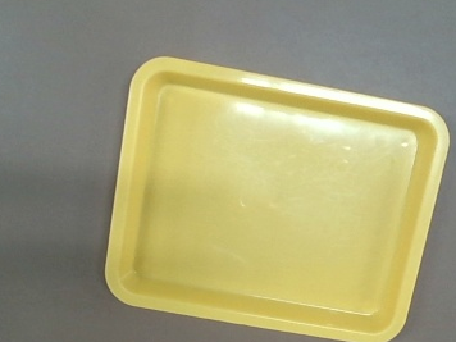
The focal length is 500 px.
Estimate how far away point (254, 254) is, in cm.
56.2
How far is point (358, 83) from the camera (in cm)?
53.0
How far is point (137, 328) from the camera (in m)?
0.57
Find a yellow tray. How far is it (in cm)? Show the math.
Position in the image: (276, 197)
Edges: (118, 175), (425, 233)
Size in pixels = sqrt((425 - 118)^2 + (233 - 175)^2) = 312 px
True size: about 33.3 cm
Depth = focal length * true size / size in pixels = 500 * 33.3 / 312 = 53.4 cm
